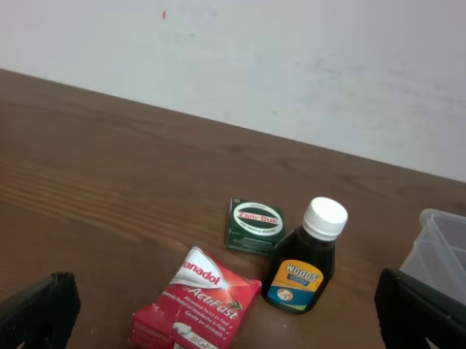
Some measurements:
Panning which way, left or right, would carry the white cap at (324, 222) out of view before it ever reaches the centre?
left
Would the white cap at (324, 222) sit on the right once the photo is rotated through 180 degrees?
no
